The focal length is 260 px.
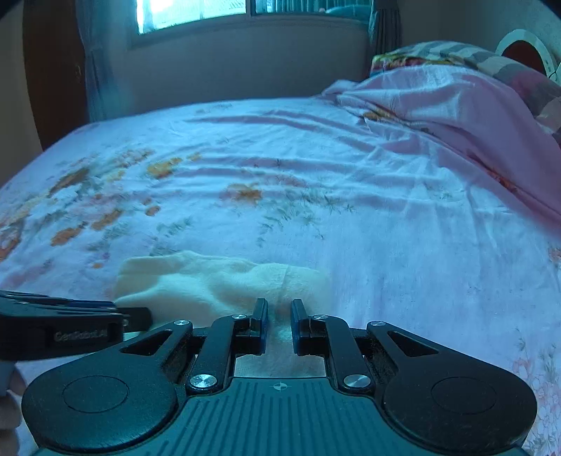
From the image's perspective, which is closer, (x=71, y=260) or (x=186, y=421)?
(x=186, y=421)

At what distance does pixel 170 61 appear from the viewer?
130.3 cm

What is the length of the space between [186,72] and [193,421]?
183.1cm

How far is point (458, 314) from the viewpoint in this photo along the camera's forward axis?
188 millimetres

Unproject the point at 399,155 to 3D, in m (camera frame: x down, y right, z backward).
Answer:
(-0.160, 0.219, -0.428)

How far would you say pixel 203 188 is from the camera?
35.4 cm

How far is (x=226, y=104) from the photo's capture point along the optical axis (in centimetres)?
83.3

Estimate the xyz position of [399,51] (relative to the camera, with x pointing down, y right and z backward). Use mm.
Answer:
(-656, 409, -653)

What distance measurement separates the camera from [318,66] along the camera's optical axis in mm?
1342

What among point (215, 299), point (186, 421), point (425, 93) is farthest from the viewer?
point (425, 93)

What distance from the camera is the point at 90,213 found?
1.057 ft

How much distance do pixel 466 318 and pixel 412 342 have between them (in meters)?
0.170

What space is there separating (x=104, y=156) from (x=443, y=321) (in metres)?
0.732

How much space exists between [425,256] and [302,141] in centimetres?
33.4

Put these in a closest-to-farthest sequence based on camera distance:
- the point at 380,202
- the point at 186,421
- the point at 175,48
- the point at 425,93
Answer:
1. the point at 186,421
2. the point at 380,202
3. the point at 425,93
4. the point at 175,48

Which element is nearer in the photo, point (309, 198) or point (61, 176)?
point (309, 198)

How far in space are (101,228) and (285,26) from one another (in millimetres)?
1598

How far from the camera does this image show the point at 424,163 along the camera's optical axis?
40.3 cm

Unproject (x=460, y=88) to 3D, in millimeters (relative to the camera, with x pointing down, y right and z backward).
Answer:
(-302, 355, -357)

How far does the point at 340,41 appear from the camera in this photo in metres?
1.234

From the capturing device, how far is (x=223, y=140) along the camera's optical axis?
50.8cm

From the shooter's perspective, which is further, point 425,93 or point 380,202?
point 425,93

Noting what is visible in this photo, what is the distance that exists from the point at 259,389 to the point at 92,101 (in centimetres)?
207.9
